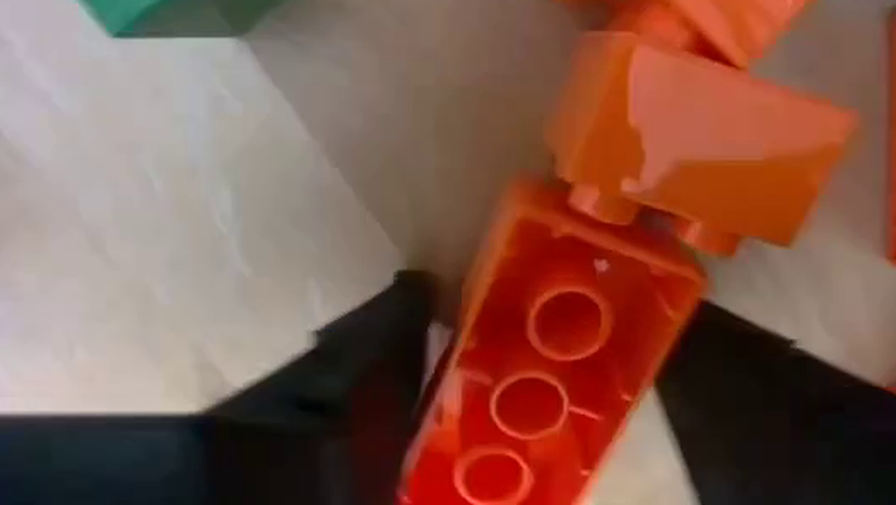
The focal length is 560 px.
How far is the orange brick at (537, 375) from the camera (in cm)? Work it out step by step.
True size ≈ 2.5 cm
Opposite edges: (451, 335), (628, 417)
Size in the image = √((628 − 451)² + (417 − 335)²) = 195 px
Distance from the camera = focal length × true size ÷ size in the image = 560 × 2.5 ÷ 195 = 7.2 cm
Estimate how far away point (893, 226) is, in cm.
9.1
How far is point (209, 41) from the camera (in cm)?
7.8
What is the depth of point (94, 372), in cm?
9.4
